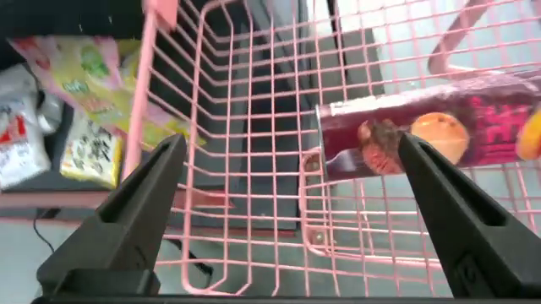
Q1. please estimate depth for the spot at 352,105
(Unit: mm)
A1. approx. 212 millimetres

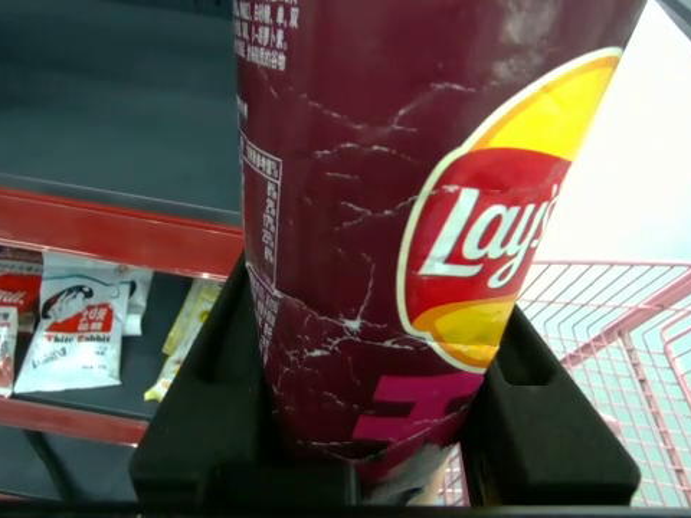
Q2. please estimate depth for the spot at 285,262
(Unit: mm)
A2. approx. 66 millimetres

